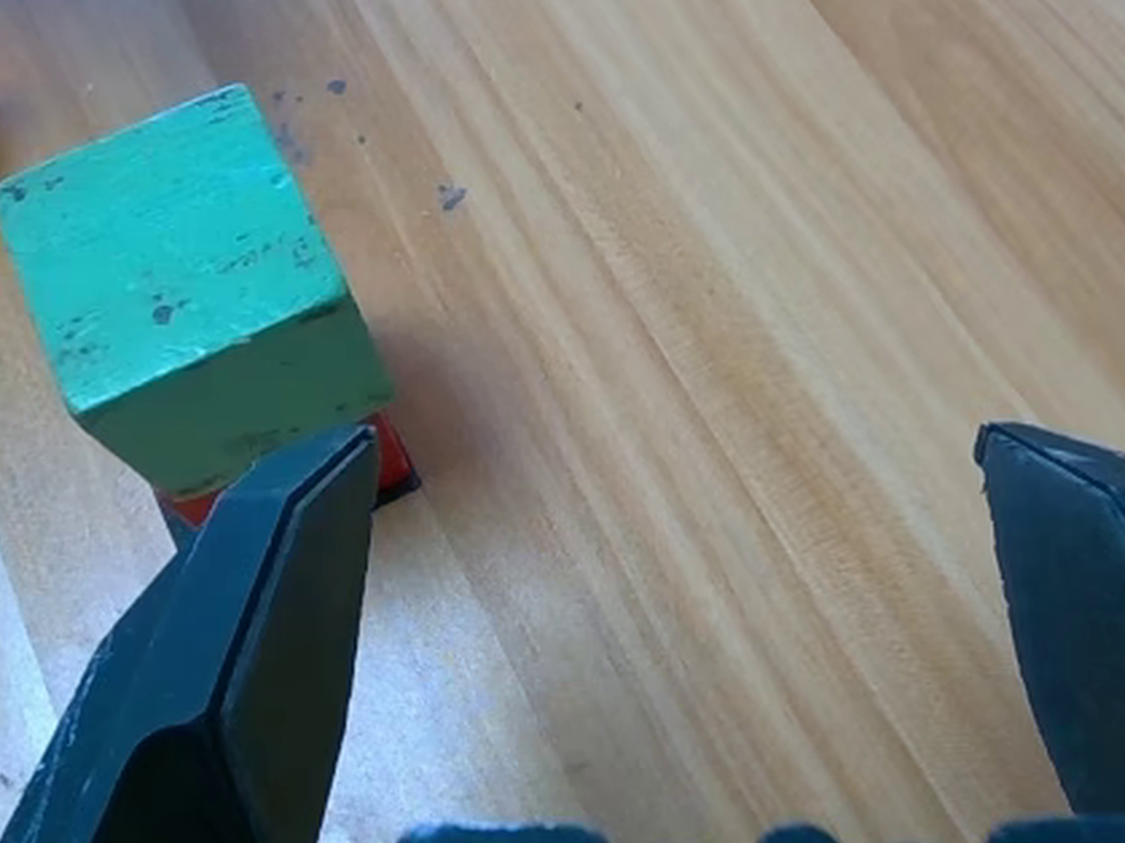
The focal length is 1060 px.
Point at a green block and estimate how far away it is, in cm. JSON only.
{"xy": [197, 323], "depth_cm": 13.9}
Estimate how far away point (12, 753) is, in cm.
19.3
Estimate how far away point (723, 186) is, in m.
0.239
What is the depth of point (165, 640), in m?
0.086
